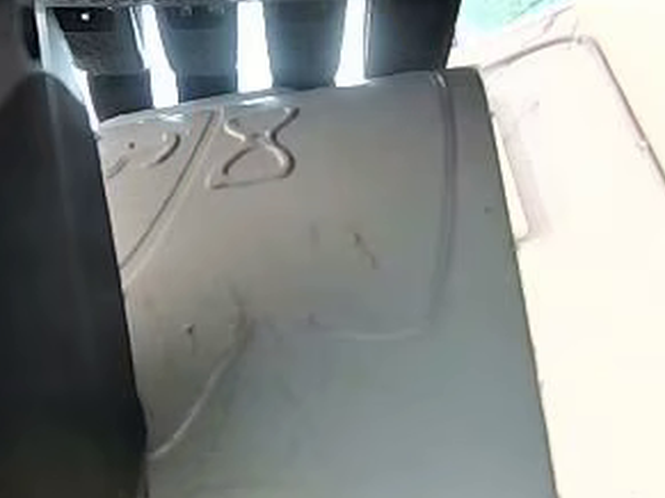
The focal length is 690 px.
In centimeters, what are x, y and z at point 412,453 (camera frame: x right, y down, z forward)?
(0.9, 2.3, 8.2)

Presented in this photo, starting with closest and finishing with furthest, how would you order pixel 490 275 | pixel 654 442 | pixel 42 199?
pixel 42 199, pixel 490 275, pixel 654 442

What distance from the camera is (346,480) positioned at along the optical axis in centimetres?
8.2

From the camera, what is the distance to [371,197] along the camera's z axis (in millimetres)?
92

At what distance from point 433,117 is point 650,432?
70.0 cm

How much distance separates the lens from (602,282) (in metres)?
0.784

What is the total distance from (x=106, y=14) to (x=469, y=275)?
67mm

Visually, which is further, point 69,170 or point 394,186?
point 394,186

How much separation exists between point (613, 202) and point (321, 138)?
2.577 feet

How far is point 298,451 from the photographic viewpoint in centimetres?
8.2

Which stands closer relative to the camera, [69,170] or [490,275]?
[69,170]

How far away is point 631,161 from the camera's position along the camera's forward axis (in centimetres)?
82.6

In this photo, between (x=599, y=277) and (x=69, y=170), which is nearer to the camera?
(x=69, y=170)

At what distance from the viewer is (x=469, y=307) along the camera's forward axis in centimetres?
8.7

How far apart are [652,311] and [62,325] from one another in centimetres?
78.1

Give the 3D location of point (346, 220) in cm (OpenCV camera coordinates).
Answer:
(0.2, -0.4, 9.1)

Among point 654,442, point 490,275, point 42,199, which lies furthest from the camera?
point 654,442

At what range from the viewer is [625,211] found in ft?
2.645

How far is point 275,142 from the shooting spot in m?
0.097

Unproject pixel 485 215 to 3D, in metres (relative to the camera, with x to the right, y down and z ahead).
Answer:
(0.019, -0.004, 0.092)

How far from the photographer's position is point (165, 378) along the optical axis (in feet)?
0.272

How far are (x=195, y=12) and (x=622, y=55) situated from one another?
2.712ft
